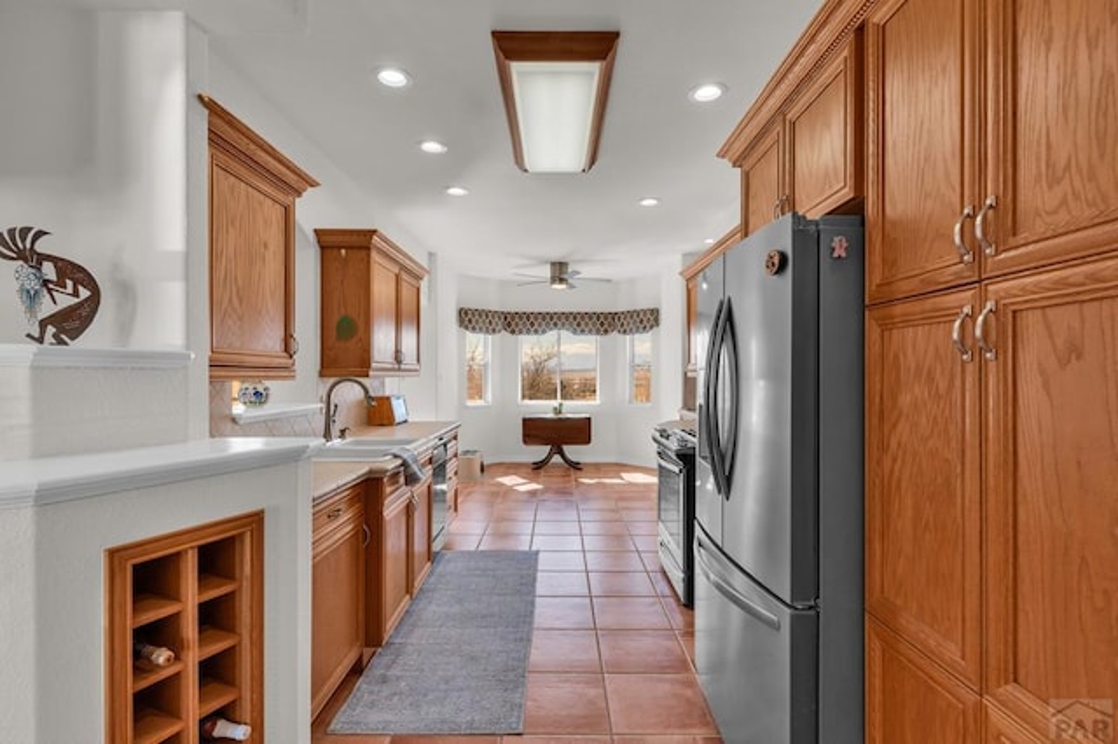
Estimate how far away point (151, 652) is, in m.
1.29
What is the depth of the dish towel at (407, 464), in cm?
271.1
